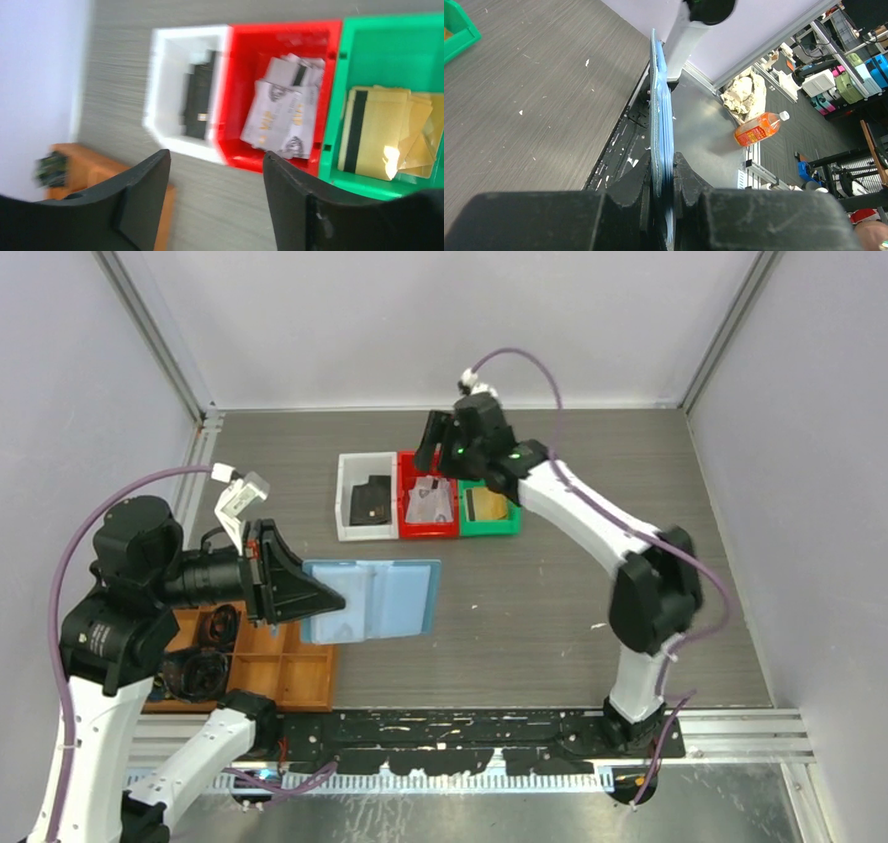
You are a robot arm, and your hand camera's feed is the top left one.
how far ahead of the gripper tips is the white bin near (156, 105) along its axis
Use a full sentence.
Along where the gripper points, the separation between its tips and the white bin near (156, 105) is 0.161 m.
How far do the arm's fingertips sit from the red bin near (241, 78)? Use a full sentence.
The red bin near (241, 78) lies roughly 0.169 m from the fingertips.
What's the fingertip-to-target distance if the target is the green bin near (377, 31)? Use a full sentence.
The separation between the fingertips and the green bin near (377, 31) measures 0.195 m.
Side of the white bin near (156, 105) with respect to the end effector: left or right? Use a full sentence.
From the hand's current position, the white bin near (156, 105) is to the left.
